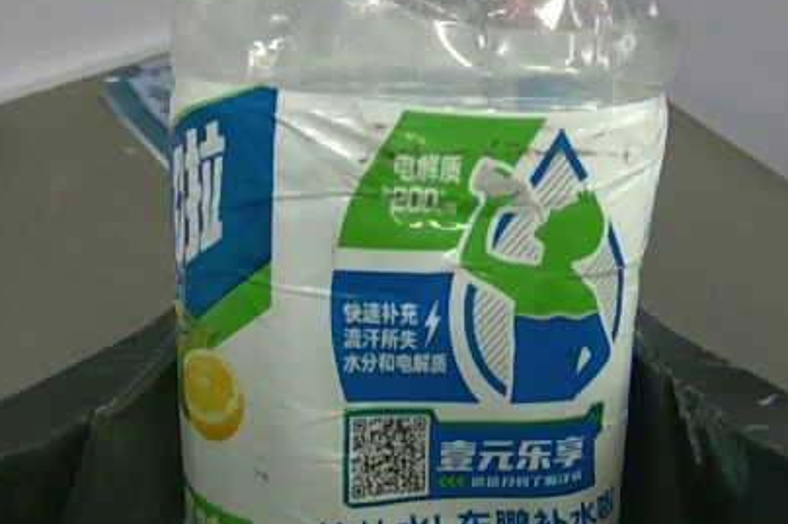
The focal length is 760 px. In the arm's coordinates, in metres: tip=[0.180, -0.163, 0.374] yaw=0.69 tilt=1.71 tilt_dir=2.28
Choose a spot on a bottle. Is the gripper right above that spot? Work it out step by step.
Bottle: at (426, 49)
Spot straight below the gripper: (408, 290)
Offset right in the picture ~ -0.008 m (as if seen from straight overhead; perspective puts the point's pixel right of the landing spot)
Offset up in the picture ~ -0.031 m (as if seen from straight overhead; perspective puts the point's pixel above the landing spot)
Picture right, in the arm's axes = (cos(yaw), sin(yaw)) = (cos(0.69), sin(0.69)) = (0.771, 0.637)
Picture up, in the arm's axes = (-sin(yaw), cos(yaw)) = (-0.637, 0.771)
Move = offset right * picture right + offset up * picture up = -0.008 * (0.771, 0.637) + (-0.031) * (-0.637, 0.771) = (0.014, -0.029) m
Target = tip + move = (0.180, -0.163) + (0.014, -0.029) = (0.194, -0.192) m
Length of the move = sqrt(0.014**2 + (-0.029)**2) = 0.032 m
Lined up (within 0.02 m)? 0.032 >= 0.02, so no
